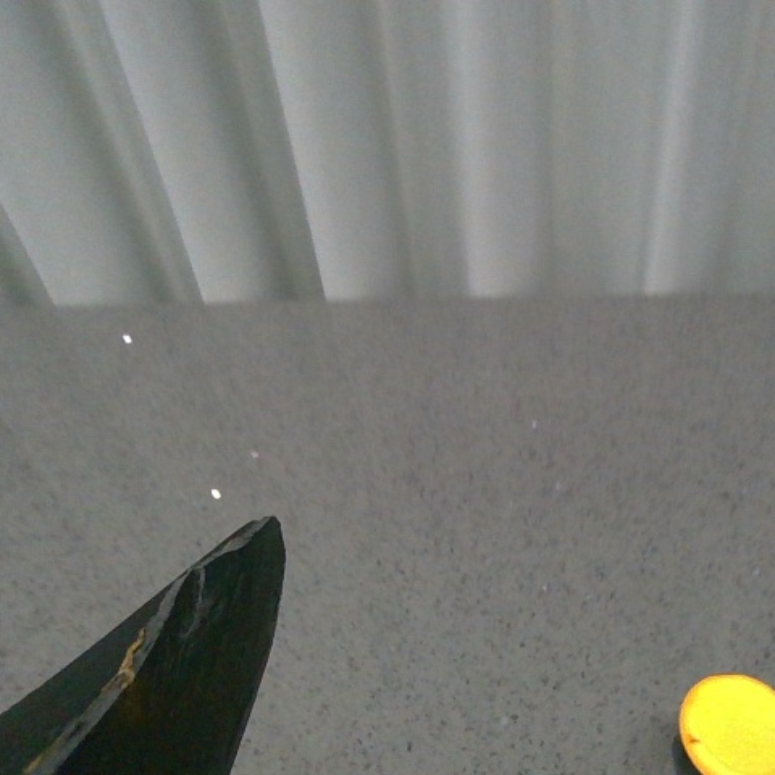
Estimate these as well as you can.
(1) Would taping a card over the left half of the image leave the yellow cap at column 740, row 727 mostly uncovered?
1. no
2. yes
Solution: 2.
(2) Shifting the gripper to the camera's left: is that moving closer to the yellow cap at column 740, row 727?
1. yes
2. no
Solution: 2.
